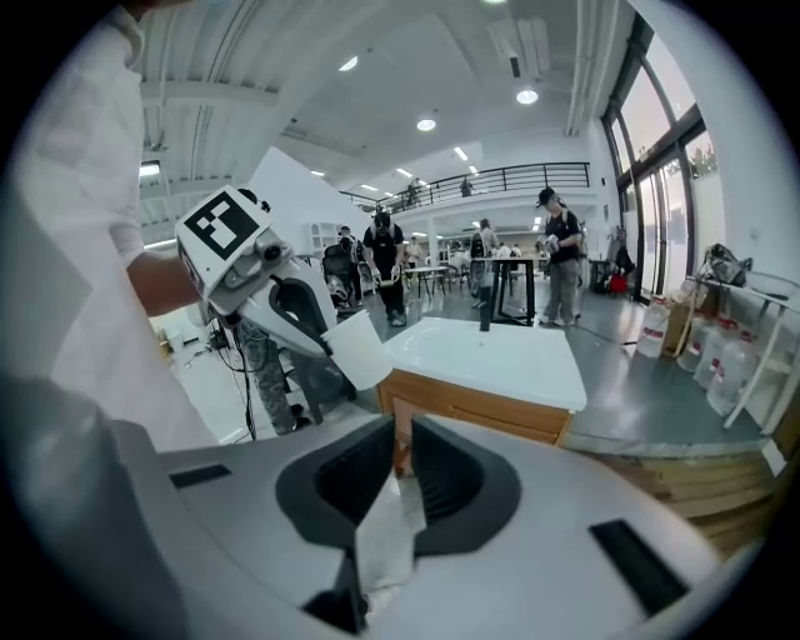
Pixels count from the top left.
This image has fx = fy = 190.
<question>Width of the cup at 361,350 greater than 30 millimetres? Return a boolean.</question>
<answer>True</answer>
<question>Along the viewing direction, how far away is the cup at 361,350?</question>
<answer>Around 208 millimetres</answer>
<question>How much does the cup at 361,350 measure along its longest side?</question>
<answer>Around 86 millimetres</answer>
